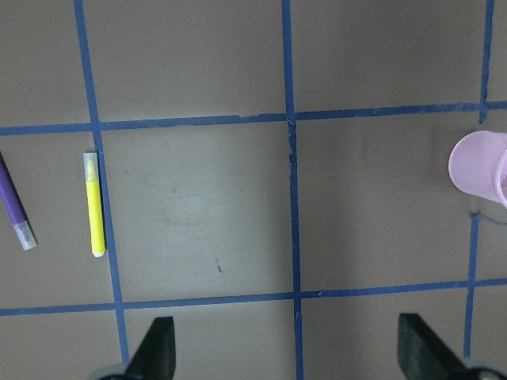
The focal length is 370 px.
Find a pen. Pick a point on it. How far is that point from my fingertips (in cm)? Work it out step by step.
Where the fingertips would meet: at (284, 323), depth ≈ 16.0 cm
Pen: at (89, 157), depth ≈ 45.2 cm
Forward = object depth - fingertip depth = 45.2 - 16.0 = 29.2 cm
Right of the fingertips ≈ -21.7 cm
Down from the fingertips ≈ -9.9 cm
Total distance = sqrt(forward^2 + right^2 + down^2) = sqrt(29.2^2 + (-21.7)^2 + (-9.9)^2) = 37.7 cm
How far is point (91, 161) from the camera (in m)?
0.45
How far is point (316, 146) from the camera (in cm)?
46.2
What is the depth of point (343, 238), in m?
0.49
